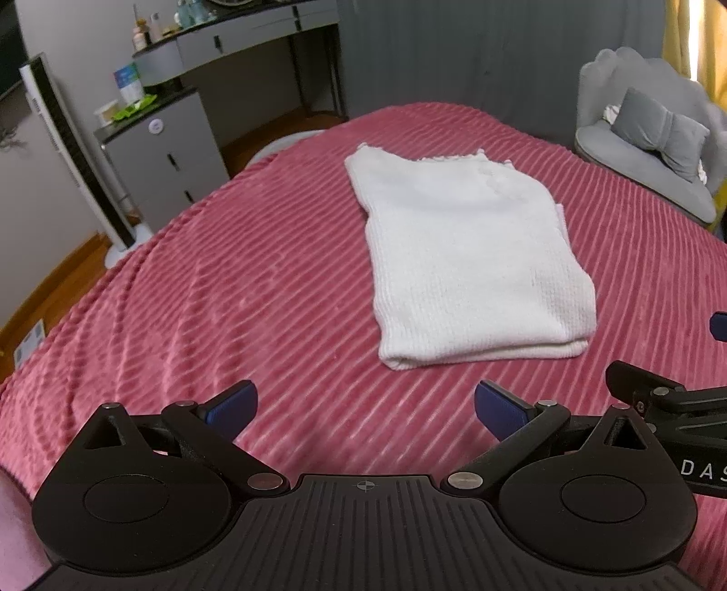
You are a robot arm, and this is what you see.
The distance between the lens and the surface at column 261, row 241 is 37 cm.
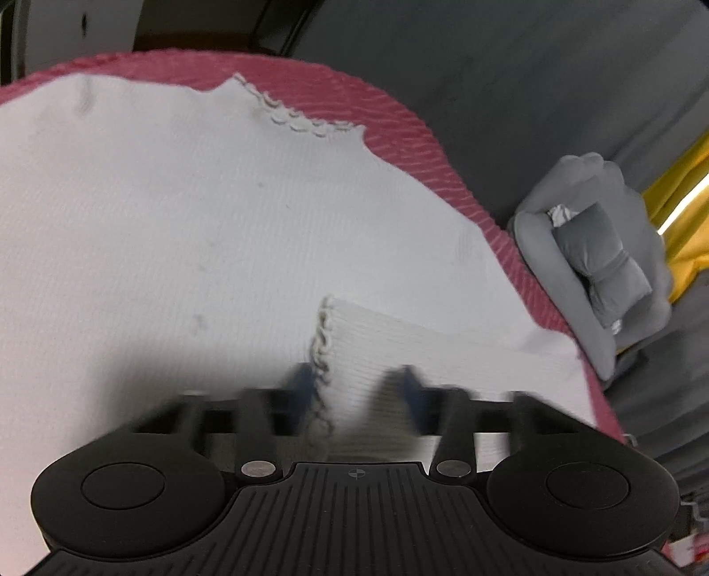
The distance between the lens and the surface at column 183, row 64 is 24 cm.
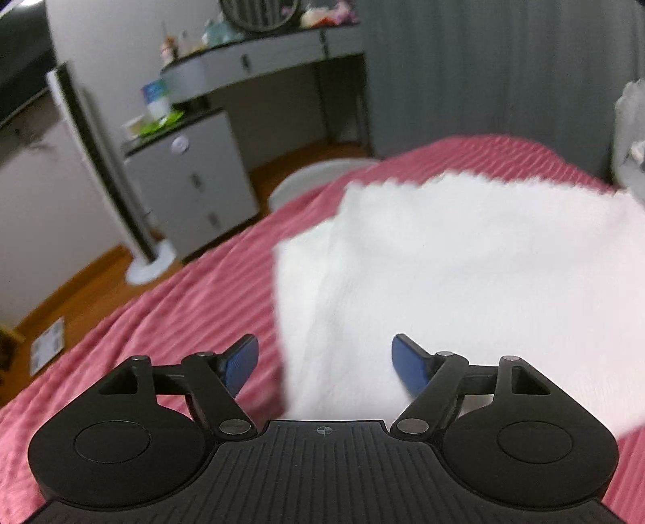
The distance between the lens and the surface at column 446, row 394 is 7 cm.
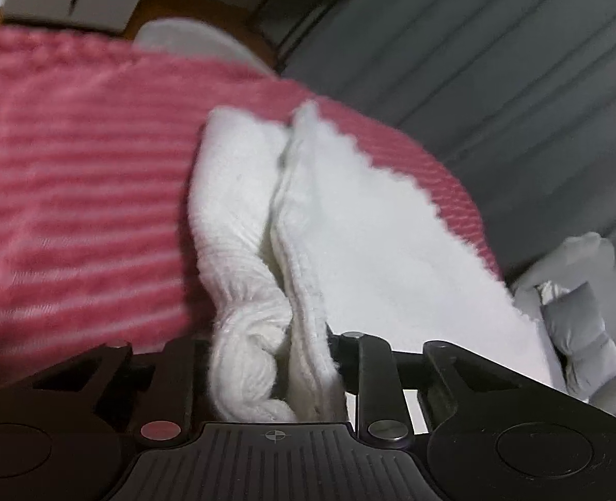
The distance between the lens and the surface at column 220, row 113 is 20 cm.
